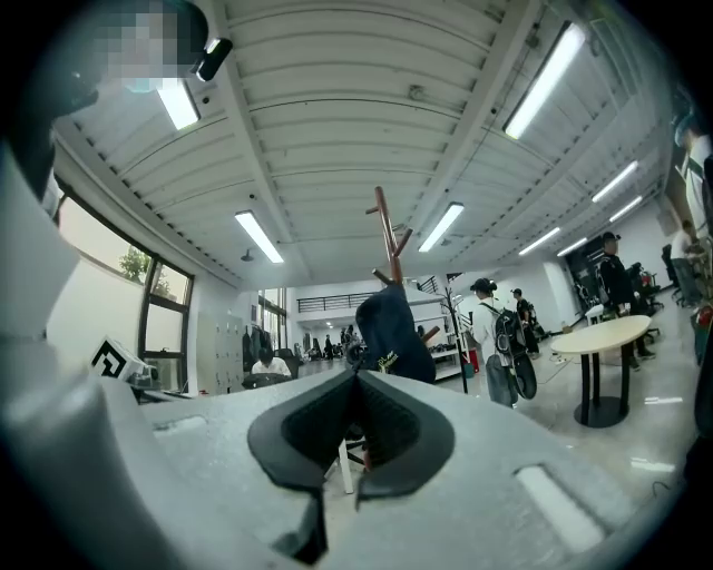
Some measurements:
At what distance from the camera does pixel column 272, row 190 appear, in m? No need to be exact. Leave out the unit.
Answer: 1.57
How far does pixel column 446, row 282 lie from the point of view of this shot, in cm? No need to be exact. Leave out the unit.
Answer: 428
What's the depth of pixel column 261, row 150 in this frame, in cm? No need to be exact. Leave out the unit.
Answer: 120
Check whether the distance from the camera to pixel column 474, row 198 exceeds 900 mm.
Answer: yes
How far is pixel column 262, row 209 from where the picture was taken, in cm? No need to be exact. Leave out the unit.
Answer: 192
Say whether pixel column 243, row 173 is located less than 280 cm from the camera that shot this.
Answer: yes
